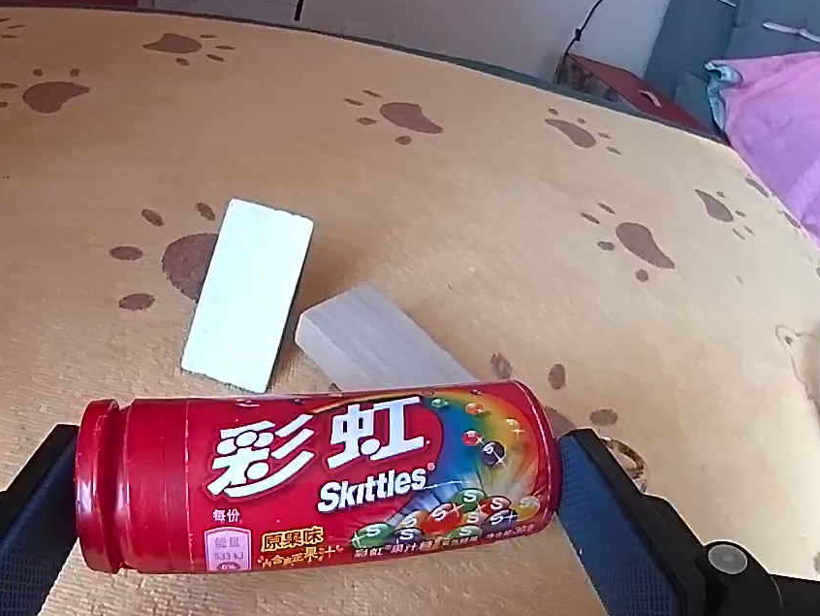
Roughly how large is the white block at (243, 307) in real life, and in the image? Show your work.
True size ≈ 5.8 cm
Edge pixels: (221, 381), (274, 209)
Apparent size = √((274 − 221)² + (381 − 209)²) = 180 px
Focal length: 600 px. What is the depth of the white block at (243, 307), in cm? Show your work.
Depth = focal length × true size ÷ apparent size = 600 × 5.8 ÷ 180 = 19.3 cm
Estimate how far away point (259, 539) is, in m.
0.093
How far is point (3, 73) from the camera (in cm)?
32.8
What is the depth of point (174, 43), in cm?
39.9
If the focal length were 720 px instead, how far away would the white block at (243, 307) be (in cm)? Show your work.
Depth = focal length × true size ÷ apparent size = 720 × 5.8 ÷ 180 = 23.2 cm
